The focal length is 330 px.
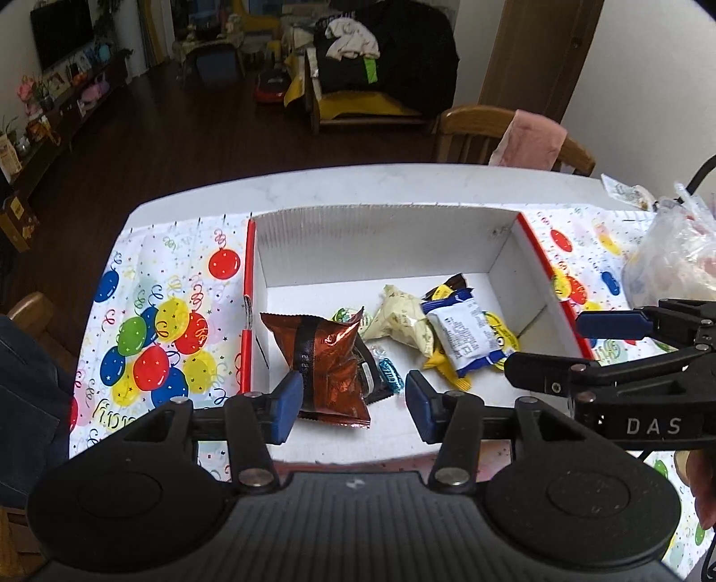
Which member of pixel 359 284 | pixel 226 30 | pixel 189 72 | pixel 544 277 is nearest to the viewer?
pixel 544 277

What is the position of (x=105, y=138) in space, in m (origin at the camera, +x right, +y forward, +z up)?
(-2.038, 1.939, 1.312)

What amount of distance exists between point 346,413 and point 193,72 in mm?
3902

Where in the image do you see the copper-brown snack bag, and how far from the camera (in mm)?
[321,358], 244 mm

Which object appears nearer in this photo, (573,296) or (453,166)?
(573,296)

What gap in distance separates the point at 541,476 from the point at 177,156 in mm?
2239

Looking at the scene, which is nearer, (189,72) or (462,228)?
(462,228)

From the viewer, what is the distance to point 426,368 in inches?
12.63

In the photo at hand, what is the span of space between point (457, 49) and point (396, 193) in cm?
181.4

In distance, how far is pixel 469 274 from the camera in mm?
404

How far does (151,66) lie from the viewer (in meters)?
2.899

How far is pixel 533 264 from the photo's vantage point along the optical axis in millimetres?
306

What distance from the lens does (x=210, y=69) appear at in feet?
8.906

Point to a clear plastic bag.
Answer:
[671, 259]

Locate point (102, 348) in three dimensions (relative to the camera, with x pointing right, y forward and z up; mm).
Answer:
(-298, 310, -60)

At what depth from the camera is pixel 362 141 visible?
6.072 feet

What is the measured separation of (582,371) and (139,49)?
483.1cm

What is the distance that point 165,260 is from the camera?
385 mm

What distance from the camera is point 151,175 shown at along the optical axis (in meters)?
1.636
